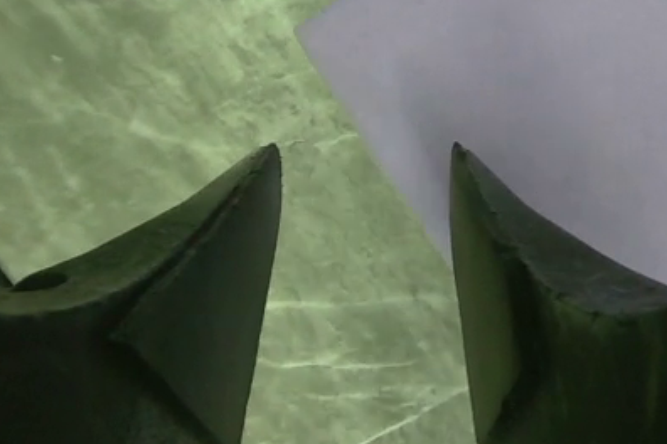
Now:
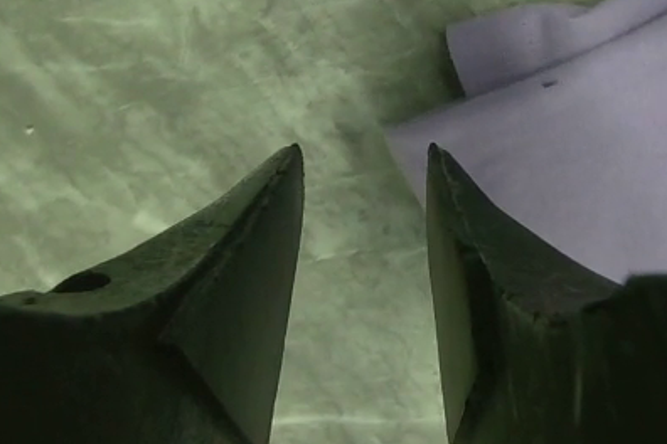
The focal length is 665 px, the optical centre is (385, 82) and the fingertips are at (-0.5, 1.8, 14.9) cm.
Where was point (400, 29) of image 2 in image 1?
out of view
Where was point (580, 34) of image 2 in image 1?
out of view
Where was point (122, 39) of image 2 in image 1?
out of view
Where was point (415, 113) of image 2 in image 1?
[315, 13]
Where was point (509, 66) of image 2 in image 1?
out of view
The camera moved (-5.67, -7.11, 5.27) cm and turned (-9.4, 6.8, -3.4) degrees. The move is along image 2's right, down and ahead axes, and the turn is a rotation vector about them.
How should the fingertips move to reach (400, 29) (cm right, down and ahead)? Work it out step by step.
In image 1: out of view, so can't triangulate
Depth by eye ~ 16.7 cm
Right of the camera = (x - centre x) * depth / focal length = (400 - 385) * 16.7 / 665 = 0.4 cm
Down from the camera = (y - centre y) * depth / focal length = (29 - 82) * 16.7 / 665 = -1.3 cm
Offset = (right, down, depth) - fingertips = (0.4, -1.3, 16.7) - (-0.5, 1.8, 14.9) = (0.9, -3.1, 1.8) cm
Between the fingers? no
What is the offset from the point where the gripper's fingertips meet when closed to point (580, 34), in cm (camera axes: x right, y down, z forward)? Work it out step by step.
In image 1: out of view, so can't triangulate
Depth by eye ~ 15.9 cm
Right of the camera = (x - centre x) * depth / focal length = (580 - 385) * 15.9 / 665 = 4.7 cm
Down from the camera = (y - centre y) * depth / focal length = (34 - 82) * 15.9 / 665 = -1.1 cm
Offset = (right, down, depth) - fingertips = (4.7, -1.1, 15.9) - (-0.5, 1.8, 14.9) = (5.2, -2.9, 1.0) cm
Between the fingers? no
